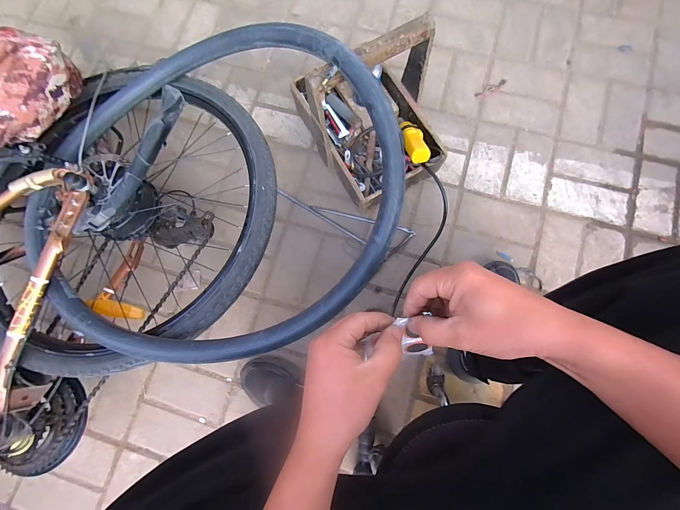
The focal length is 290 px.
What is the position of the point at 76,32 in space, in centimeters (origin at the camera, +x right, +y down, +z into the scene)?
(-78.5, -66.4, 85.3)

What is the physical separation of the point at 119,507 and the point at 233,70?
3.052 ft

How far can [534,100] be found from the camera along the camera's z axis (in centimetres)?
73.0

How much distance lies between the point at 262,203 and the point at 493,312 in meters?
0.42

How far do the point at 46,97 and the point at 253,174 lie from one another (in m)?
0.37

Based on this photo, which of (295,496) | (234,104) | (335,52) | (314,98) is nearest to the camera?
(295,496)

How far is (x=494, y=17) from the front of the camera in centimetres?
77.8

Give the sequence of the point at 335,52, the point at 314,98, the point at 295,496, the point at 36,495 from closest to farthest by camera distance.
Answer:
1. the point at 295,496
2. the point at 335,52
3. the point at 314,98
4. the point at 36,495

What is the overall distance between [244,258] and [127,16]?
940 mm

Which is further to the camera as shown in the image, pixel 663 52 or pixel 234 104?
pixel 663 52

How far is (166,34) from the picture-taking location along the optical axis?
2.761ft

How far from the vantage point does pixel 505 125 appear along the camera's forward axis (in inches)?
28.53

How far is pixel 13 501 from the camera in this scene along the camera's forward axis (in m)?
0.64

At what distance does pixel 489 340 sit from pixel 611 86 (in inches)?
35.38

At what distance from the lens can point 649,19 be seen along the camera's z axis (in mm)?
734

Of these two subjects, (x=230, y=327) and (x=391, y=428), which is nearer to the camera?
(x=391, y=428)

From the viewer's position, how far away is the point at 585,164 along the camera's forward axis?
695mm

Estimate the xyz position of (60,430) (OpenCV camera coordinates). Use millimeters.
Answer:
(-506, 318, 518)

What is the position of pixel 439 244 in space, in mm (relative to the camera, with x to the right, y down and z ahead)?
(237, -26, 683)

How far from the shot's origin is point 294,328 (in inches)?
17.01

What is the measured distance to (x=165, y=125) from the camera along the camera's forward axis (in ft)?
1.71

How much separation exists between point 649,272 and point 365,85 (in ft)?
1.32

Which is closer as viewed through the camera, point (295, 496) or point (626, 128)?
point (295, 496)
